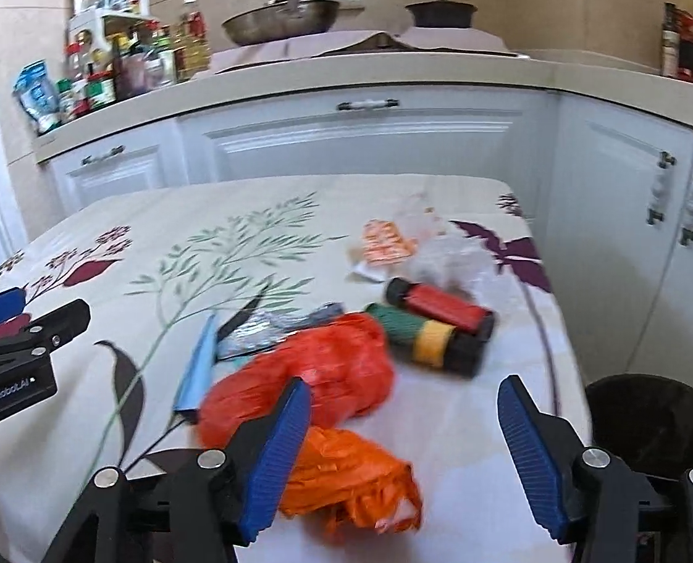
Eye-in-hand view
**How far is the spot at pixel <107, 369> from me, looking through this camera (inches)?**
9

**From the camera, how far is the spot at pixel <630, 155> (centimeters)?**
49

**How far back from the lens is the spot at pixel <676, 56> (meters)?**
0.53

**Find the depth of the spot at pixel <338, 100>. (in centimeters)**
69

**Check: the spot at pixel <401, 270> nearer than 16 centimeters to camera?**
no

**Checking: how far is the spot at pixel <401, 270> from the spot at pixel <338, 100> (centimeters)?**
54

